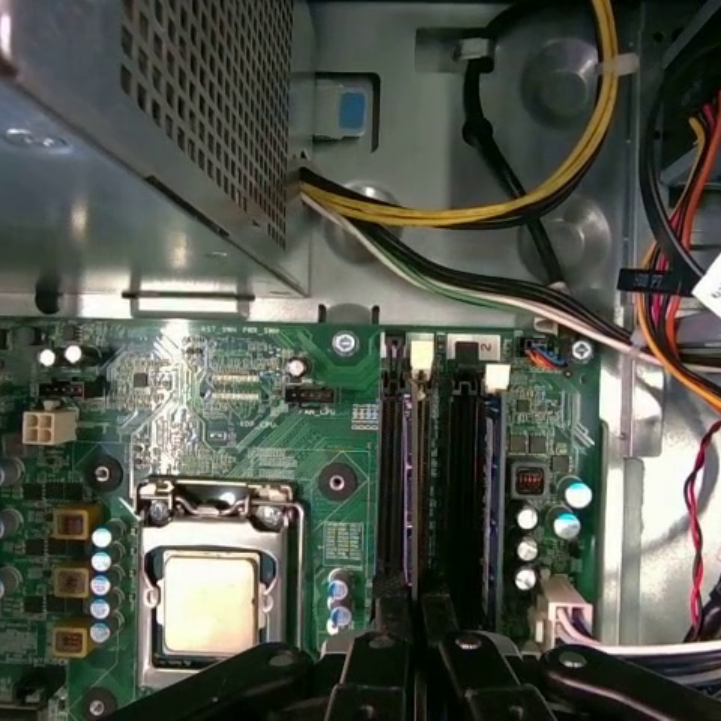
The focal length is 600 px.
width across the square metal CPU socket @ (206, 615): 0.030 m.
the motherboard observed depth: 0.184 m.
